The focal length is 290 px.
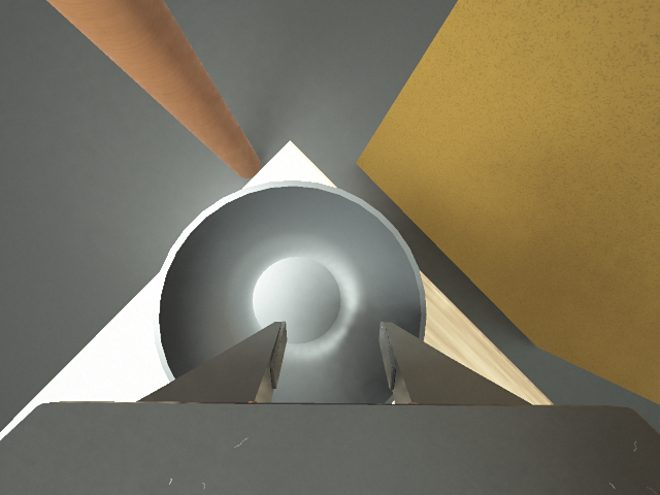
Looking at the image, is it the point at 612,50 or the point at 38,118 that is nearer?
the point at 612,50

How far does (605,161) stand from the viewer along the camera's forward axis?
32.6 centimetres

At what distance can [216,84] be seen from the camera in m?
0.939

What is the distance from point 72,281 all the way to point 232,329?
41.74 inches

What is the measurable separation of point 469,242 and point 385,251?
705 millimetres

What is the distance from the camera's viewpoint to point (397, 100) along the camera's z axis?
20.90 inches

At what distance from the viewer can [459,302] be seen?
102.1cm

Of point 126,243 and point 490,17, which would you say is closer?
point 490,17

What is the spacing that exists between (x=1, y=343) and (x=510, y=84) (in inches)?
57.14

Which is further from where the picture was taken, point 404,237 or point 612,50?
point 404,237

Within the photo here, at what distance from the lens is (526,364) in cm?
104.6

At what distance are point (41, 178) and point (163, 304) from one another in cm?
114.1

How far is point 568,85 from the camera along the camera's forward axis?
294mm

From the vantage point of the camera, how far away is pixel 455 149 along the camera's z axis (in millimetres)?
513

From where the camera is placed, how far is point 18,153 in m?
0.901

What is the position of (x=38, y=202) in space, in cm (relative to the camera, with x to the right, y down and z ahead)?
(-90.8, -14.0, 91.0)

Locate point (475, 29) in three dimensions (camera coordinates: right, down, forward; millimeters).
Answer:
(161, -240, 321)
